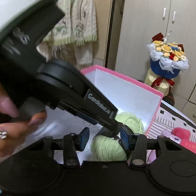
The camera's distance to the striped white cloth at (170,119) is greater than its distance to the point at (78,177) by 28.6 cm.
As for the point at (153,31) and the point at (137,130), the farther away is the point at (153,31).
The estimated depth of the point at (191,110) from the camera is 72.7 cm.
Along the camera's viewing axis, the point at (91,107) is 9.2 cm out.
The estimated depth of the point at (173,110) from the camera is 37.3 cm.
